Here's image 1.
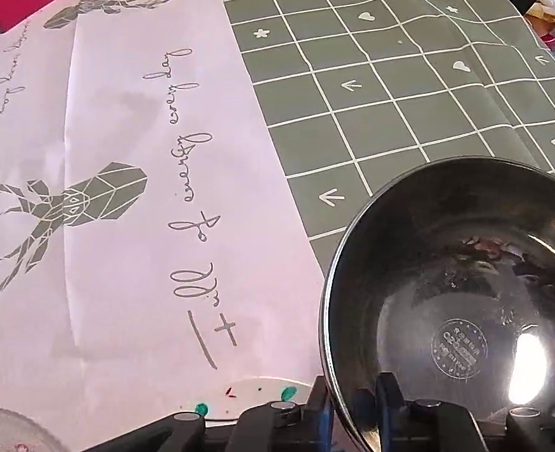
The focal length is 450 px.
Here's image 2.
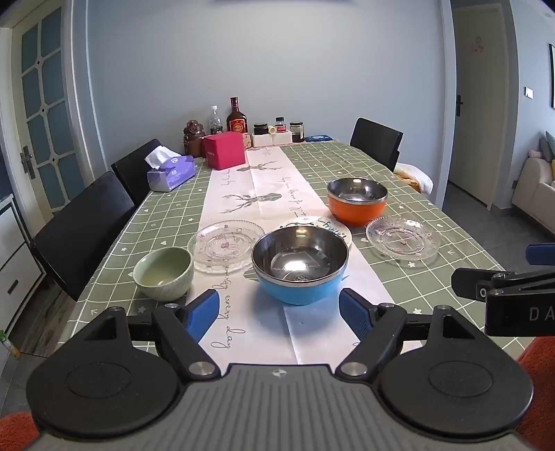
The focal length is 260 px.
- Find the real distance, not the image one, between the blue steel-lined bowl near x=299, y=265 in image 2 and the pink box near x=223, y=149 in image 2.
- 67.3 centimetres
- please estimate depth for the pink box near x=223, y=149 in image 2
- 89.7 centimetres
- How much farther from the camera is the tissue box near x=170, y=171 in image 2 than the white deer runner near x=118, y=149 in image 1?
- 45.3 centimetres
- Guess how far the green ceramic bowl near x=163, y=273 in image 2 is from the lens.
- 40.2 centimetres
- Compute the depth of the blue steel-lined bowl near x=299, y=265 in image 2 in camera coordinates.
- 36.7 centimetres
